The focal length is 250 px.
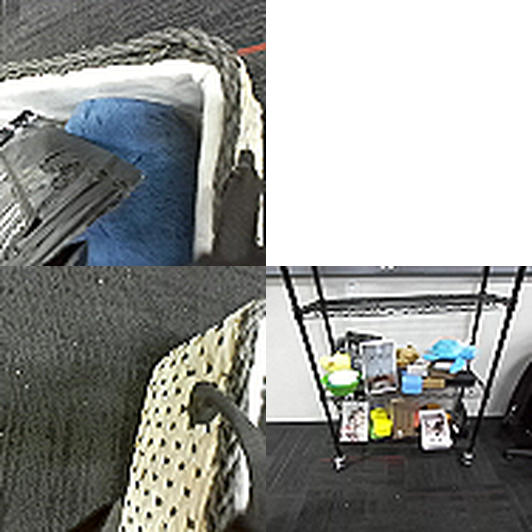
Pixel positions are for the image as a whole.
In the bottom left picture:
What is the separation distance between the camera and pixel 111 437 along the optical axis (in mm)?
288

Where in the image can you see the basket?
(188, 451)

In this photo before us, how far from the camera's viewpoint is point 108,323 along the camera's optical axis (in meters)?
0.307

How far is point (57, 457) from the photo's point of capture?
270mm

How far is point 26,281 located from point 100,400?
6.00 inches

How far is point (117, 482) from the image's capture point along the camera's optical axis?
282 millimetres

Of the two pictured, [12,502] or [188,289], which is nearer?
[12,502]

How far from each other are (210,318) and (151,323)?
0.089 m

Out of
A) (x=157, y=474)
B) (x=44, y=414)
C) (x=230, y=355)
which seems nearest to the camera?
(x=230, y=355)

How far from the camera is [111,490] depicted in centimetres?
28.0

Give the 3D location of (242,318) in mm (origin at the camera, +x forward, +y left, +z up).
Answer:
(157, -69, 51)

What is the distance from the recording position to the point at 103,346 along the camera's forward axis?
0.301 m

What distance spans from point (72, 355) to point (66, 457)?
11.2cm

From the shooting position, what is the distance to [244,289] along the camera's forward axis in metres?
0.371

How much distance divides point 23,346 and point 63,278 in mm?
93

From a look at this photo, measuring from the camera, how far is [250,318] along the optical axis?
5.96 inches

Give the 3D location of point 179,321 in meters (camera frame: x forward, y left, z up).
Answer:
(0.333, -0.062, 0.102)

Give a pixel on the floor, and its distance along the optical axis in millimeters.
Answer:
(23, 371), 274 millimeters

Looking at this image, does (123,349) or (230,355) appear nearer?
(230,355)
